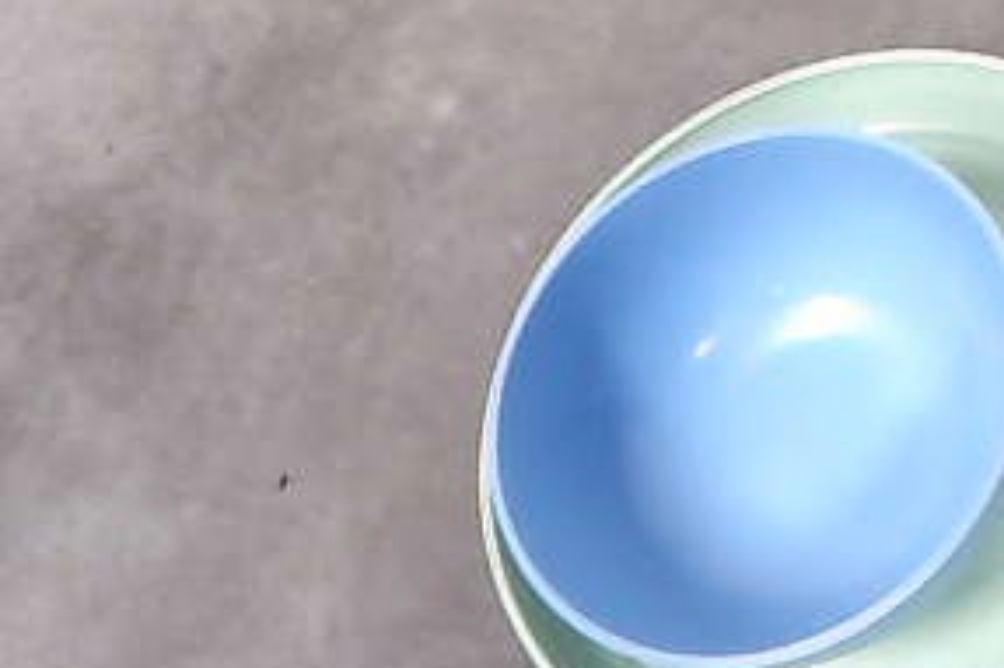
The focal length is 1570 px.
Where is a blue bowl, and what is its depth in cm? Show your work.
Pixel: (760, 382)
Endpoints: (757, 138), (757, 666)
Apparent span = 666 − 138 = 528 px
True span ≈ 13.2 cm
Depth = focal length × true span / apparent span = 1570 × 13.2 / 528 = 39.2 cm
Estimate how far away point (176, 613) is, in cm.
48.1
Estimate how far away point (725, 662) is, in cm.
35.4
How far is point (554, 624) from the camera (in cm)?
40.8
